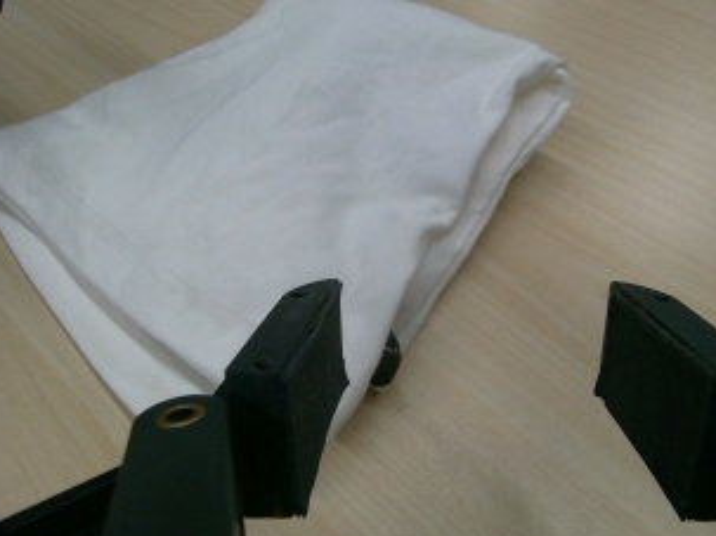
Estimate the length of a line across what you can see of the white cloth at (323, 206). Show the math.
True span ≈ 20.3 cm
Edge pixels: (66, 327), (569, 91)
Apparent span = √((569 − 66)² + (327 − 91)²) = 556 px
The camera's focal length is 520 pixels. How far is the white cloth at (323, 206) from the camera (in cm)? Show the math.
Distance from the camera = focal length × true span ÷ apparent span = 520 × 20.3 ÷ 556 = 19.0 cm
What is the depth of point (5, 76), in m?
0.254
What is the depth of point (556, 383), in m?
0.163
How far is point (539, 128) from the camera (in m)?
0.201
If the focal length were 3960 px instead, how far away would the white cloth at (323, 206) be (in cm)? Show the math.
Distance from the camera = focal length × true span ÷ apparent span = 3960 × 20.3 ÷ 556 = 144.6 cm
